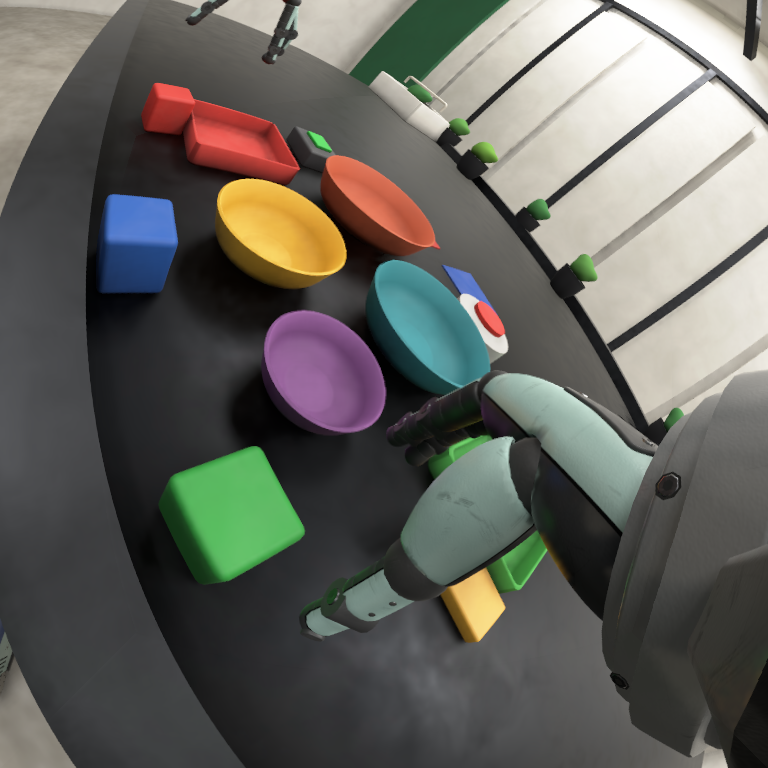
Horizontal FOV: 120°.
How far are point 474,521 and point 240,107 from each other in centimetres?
67.8

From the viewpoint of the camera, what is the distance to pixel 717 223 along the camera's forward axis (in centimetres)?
182.9

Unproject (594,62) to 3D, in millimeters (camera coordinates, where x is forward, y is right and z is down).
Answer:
(2123, 2016, -3080)

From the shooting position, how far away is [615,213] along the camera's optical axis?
240.9 centimetres

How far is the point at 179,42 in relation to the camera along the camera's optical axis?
486 millimetres

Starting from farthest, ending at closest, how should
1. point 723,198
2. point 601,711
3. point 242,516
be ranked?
point 723,198 > point 601,711 > point 242,516

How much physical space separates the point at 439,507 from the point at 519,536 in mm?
19

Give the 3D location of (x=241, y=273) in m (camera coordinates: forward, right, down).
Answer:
(0.283, -0.120, -0.093)

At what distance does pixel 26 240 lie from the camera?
0.117 metres

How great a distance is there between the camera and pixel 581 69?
7.324 ft

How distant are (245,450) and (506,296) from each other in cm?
72.1

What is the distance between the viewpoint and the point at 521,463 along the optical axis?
2.86 inches

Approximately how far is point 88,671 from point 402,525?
223 millimetres

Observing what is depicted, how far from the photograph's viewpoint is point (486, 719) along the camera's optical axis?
19.7cm

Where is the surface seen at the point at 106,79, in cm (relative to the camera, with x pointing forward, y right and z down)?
(20.9, -29.3, -32.2)

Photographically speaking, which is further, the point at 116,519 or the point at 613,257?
the point at 613,257

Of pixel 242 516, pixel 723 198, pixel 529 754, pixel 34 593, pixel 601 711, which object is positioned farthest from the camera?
pixel 723 198

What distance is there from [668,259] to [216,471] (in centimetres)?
326.0

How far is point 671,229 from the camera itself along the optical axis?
2.114 metres

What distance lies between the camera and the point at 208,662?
0.426 feet

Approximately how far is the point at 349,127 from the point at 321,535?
92.0 centimetres

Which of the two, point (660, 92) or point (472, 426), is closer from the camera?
point (472, 426)

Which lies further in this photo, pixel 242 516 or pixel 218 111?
pixel 218 111
